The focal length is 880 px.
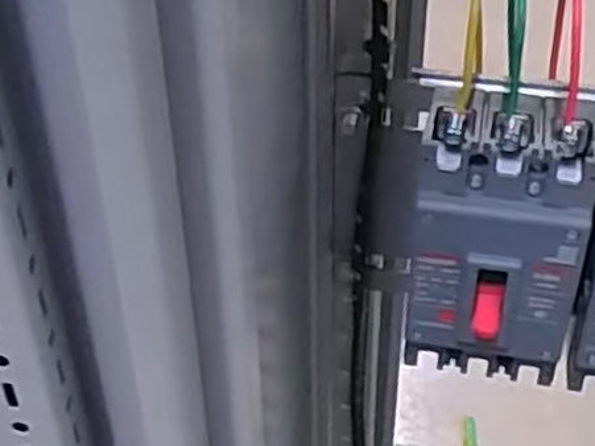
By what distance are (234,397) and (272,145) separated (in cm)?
17.0

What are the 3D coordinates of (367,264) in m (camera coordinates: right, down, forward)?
(0.039, 0.023, 0.487)

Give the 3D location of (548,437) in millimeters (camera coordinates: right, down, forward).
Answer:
(348, 298, 1213)

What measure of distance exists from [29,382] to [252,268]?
0.209 m

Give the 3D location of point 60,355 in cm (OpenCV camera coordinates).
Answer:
(-6.4, 3.6, 23.9)

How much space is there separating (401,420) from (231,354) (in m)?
1.014

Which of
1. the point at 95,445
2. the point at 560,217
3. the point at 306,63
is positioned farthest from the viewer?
the point at 306,63

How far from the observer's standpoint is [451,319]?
1.354 ft

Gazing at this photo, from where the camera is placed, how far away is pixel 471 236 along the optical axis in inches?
15.09

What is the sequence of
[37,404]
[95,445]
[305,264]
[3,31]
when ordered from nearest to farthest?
[3,31], [37,404], [95,445], [305,264]

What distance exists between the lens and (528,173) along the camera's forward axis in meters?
0.376

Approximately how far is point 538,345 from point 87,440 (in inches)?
8.92

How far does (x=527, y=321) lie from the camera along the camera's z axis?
40.1 cm

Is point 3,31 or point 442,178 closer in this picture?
point 3,31

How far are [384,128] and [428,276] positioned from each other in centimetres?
9.2

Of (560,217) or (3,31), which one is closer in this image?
(3,31)

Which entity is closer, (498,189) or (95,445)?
(95,445)

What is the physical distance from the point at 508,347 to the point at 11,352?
250 mm

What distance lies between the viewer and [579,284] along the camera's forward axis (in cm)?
38.5

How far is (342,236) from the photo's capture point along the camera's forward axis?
487mm

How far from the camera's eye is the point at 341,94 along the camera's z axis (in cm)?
44.2

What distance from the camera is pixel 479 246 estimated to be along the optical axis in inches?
15.14

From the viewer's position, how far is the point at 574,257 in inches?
14.86
